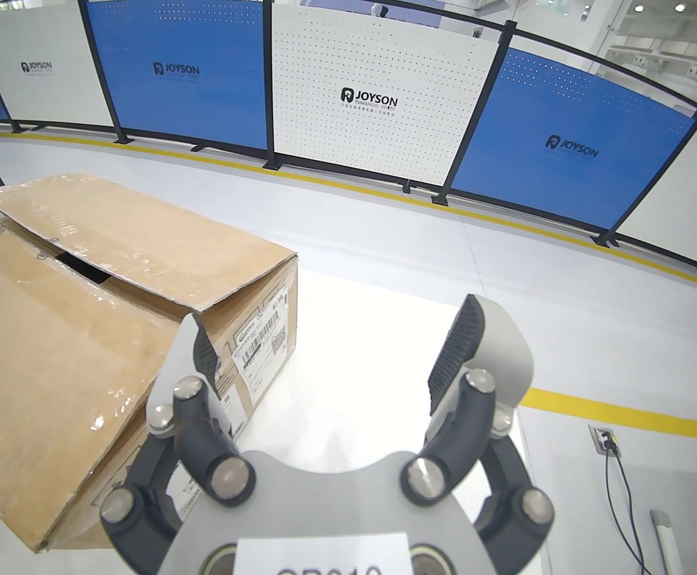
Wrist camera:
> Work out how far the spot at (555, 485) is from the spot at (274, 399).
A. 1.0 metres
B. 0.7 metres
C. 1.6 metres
A.
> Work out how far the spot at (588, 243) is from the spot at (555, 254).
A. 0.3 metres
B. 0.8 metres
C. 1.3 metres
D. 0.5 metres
D.
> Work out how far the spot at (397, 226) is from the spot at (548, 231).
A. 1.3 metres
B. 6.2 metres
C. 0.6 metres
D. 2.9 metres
A.
